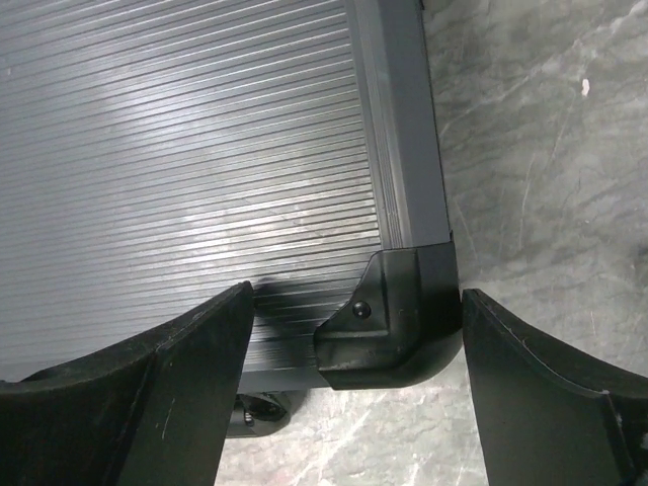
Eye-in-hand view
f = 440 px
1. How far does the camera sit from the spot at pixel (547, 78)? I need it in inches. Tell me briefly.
The distance between the lens and the spot at pixel (547, 78) is 8.2 in.
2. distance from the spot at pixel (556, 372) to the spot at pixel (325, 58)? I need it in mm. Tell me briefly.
The distance from the spot at pixel (556, 372) to the spot at pixel (325, 58) is 115 mm.
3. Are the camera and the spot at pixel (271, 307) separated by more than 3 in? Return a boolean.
True
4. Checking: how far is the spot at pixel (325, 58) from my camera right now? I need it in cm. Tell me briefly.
The spot at pixel (325, 58) has a depth from the camera of 14.3 cm.
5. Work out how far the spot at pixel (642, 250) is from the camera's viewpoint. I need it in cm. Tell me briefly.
Looking through the camera, the spot at pixel (642, 250) is about 20.2 cm away.
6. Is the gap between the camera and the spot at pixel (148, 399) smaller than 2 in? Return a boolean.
False
